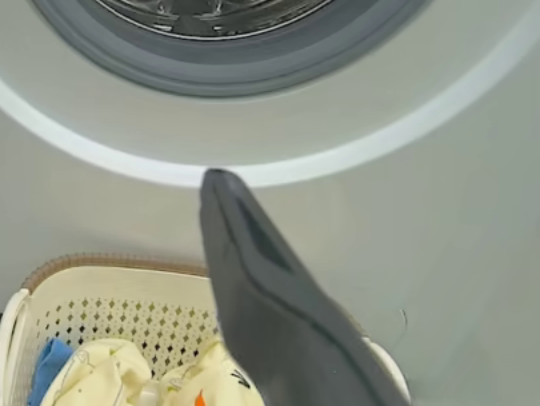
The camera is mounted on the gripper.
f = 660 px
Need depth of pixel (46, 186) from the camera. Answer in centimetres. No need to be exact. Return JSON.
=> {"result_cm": 53}
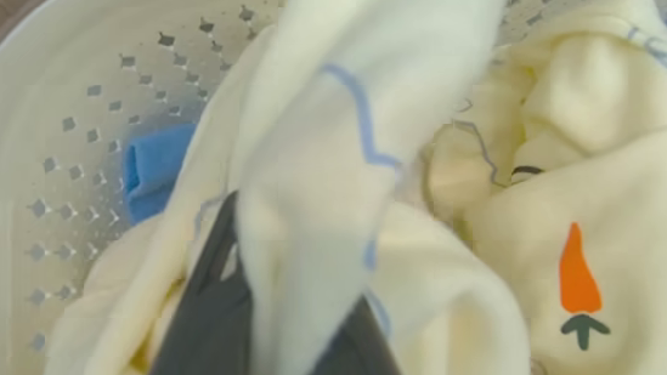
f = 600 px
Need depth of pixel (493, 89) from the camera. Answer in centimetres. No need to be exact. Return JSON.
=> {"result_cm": 18}
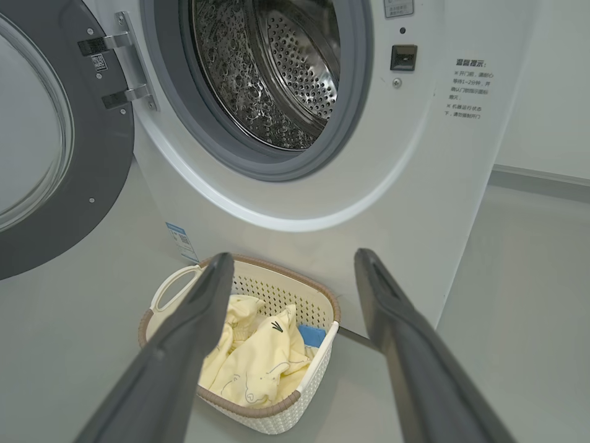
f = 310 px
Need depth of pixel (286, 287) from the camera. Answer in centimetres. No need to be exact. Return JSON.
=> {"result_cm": 53}
